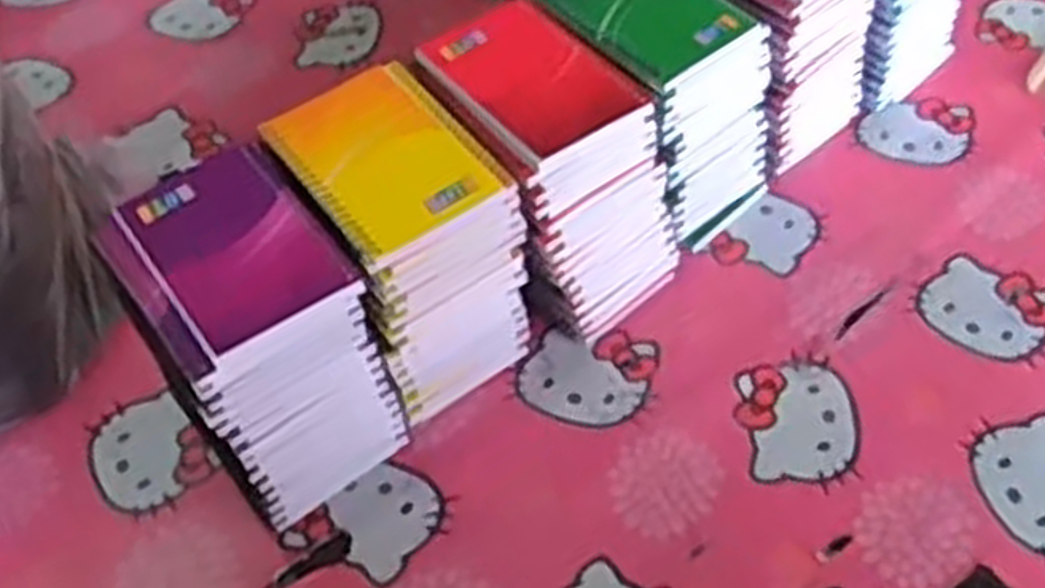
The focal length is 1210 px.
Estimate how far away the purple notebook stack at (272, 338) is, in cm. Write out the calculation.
Endpoints: (163, 175), (353, 484)
Actual size ≈ 20.0 cm
Apparent size = √((353 − 163)² + (484 − 175)²) = 363 px
Distance from the camera = focal length × actual size / apparent size = 1210 × 20.0 / 363 = 66.7 cm
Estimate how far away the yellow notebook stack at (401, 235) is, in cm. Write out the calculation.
Endpoints: (342, 81), (496, 377)
Actual size ≈ 19.5 cm
Apparent size = √((496 − 342)² + (377 − 81)²) = 334 px
Distance from the camera = focal length × actual size / apparent size = 1210 × 19.5 / 334 = 70.6 cm
